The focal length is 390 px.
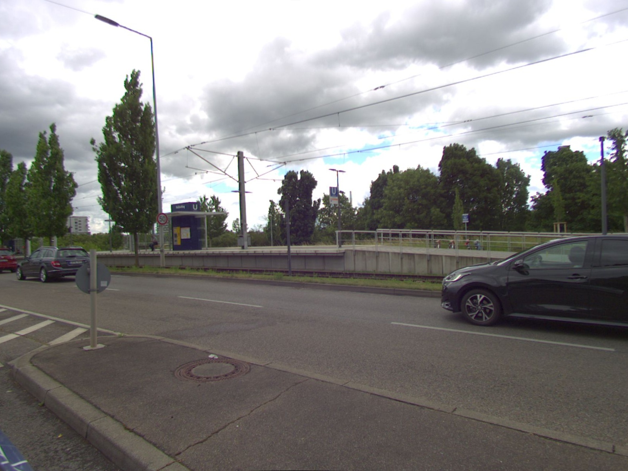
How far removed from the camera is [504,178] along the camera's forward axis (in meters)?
41.6

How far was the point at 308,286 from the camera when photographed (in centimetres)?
1207

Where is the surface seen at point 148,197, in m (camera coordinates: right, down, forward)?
(-8.73, -1.96, 20.32)

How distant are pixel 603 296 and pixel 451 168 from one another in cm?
3496

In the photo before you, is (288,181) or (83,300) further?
(288,181)

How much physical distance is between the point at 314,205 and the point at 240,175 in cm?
2904

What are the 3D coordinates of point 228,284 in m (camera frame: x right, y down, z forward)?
(-2.97, 1.65, 13.42)

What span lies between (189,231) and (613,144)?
95.9ft

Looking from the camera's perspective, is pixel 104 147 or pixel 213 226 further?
pixel 213 226

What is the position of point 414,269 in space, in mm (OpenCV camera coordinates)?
(4358, 1450, 17278)

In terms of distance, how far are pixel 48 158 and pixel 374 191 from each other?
107 ft

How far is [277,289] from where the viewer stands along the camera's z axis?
11756 mm

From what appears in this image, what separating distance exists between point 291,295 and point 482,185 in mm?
32879

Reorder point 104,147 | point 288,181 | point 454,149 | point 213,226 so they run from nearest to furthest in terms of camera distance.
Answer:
point 104,147 < point 454,149 < point 213,226 < point 288,181

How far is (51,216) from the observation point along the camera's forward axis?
26186mm

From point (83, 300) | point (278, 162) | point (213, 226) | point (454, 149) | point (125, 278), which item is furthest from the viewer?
point (213, 226)

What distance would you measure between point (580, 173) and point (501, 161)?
29.4 ft

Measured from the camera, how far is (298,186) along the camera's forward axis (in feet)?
173

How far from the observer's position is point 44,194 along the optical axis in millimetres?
25970

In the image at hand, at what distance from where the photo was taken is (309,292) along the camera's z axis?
1097 centimetres

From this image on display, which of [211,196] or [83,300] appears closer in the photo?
[83,300]

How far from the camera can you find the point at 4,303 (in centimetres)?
1004

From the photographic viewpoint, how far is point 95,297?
10.7 meters
